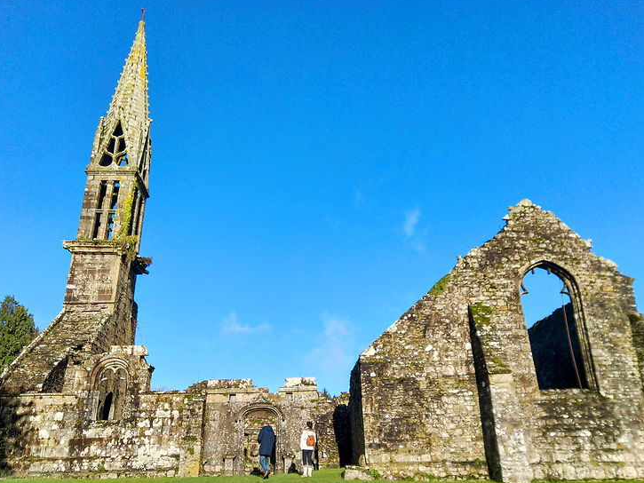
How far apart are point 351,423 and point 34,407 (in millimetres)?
11237

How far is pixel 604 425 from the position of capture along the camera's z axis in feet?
44.9

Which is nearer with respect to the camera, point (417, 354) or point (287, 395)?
point (417, 354)

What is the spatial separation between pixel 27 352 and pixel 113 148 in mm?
13330

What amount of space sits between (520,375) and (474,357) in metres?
1.39

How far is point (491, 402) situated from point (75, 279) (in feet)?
65.7

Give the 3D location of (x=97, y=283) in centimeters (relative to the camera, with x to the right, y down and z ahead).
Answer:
(-1117, 210, 2354)

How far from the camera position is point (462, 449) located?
45.0 ft

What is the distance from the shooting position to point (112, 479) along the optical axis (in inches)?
580

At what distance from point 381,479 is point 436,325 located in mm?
4811

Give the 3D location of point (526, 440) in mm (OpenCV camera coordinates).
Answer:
(5746, 5609, 13365)

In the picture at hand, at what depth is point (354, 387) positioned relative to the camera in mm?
16084

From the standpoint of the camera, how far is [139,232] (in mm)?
27188

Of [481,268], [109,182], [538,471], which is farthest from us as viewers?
[109,182]

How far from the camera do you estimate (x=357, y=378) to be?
1527 centimetres

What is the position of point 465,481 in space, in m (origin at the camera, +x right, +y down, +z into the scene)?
(3.91, 6.58, 13.00)

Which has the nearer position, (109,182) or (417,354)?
(417,354)

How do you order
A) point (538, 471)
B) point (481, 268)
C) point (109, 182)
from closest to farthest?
point (538, 471)
point (481, 268)
point (109, 182)

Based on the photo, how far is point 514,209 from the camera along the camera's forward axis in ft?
53.5

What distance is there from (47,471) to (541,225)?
1848 cm

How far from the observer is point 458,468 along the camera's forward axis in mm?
13480

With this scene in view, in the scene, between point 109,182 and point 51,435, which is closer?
point 51,435

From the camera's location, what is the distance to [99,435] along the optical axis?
16.3 meters
